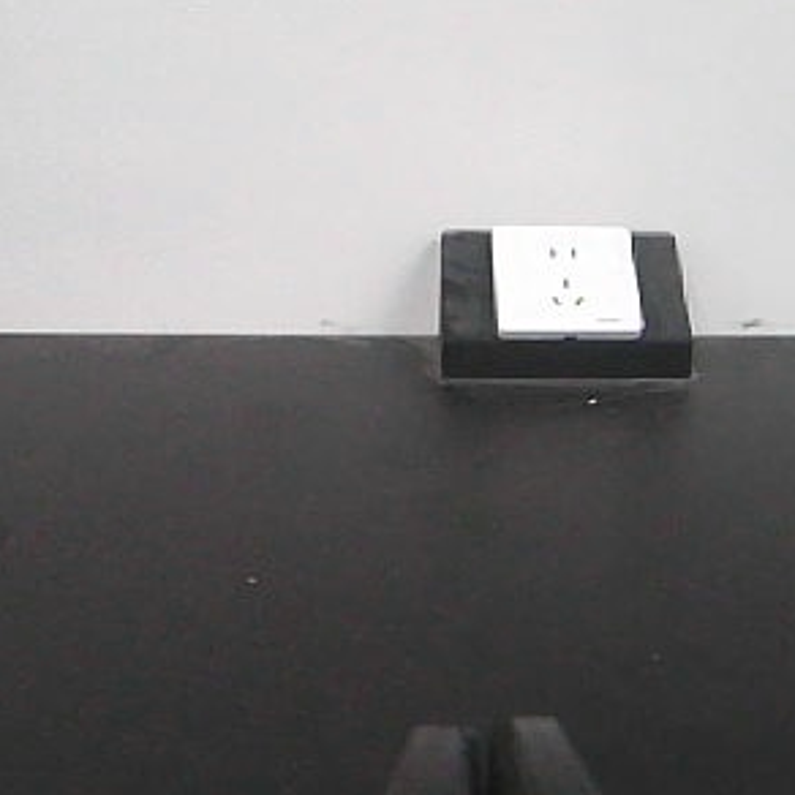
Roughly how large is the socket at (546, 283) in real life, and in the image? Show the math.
Physical span: about 8.3 cm
Opposite edges: (494, 283), (635, 283)
Apparent span = 635 - 494 = 141 px
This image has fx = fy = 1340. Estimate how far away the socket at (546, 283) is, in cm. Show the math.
Depth = focal length * physical span / apparent span = 1340 * 8.3 / 141 = 78.9 cm
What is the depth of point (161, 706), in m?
0.446
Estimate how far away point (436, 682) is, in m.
0.464
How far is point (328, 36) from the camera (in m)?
0.775
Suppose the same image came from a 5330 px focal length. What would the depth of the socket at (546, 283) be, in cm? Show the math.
Depth = focal length * physical span / apparent span = 5330 * 8.3 / 141 = 313.8 cm
